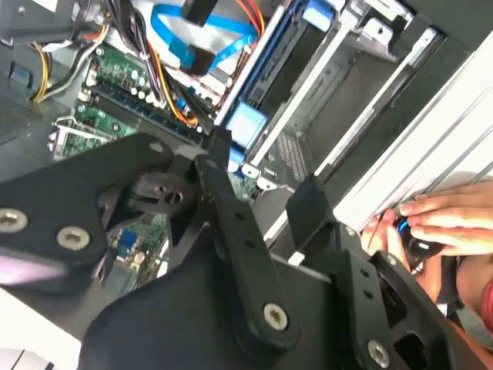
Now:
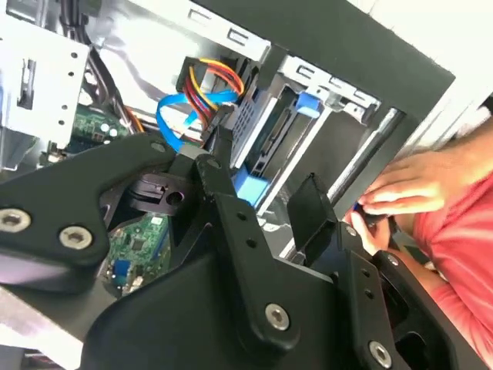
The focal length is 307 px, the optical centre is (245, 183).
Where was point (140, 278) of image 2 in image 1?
[142, 255]
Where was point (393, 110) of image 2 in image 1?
[430, 31]
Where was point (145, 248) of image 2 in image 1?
[154, 224]
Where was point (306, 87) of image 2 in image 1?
out of view
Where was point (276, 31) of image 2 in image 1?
out of view
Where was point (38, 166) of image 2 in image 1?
[71, 109]
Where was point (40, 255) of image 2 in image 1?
on the gripper
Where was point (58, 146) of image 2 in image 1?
[87, 83]
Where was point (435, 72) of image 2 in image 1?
out of view
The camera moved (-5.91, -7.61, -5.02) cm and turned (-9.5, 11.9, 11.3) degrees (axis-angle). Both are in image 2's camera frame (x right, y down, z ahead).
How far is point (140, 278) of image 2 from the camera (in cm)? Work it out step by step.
Same point in image 1: (142, 255)
Lens distortion: small
Without the rotation = (142, 255) rotated by (9.5, -11.9, -11.3) degrees = (82, 233)
Shift in x = 82 - 140 = -58 px
Pixels from centre = 82 - 245 = -163 px
Depth = (focal length * move right - pixels from centre * move ahead) / shift = (307 * (-5.91) - (-163) * (-5.02)) / (-58) = (-1814.37 - 818.26) / (-58) = -2632.63 / (-58) = 45.4 cm
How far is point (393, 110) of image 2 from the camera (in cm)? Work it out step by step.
Same point in image 1: (430, 31)
Lens distortion: small
Without the rotation = (430, 31) rotated by (9.5, -11.9, -11.3) degrees = (329, -50)
Shift in y = -50 - 110 = -160 px
Pixels from centre = -50 - 183 = -233 px
Depth = (focal length * move down - pixels from centre * move ahead) / shift = (307 * (-7.61) - (-233) * (-5.02)) / (-160) = (-2336.27 - 1169.66) / (-160) = -3505.93 / (-160) = 21.9 cm
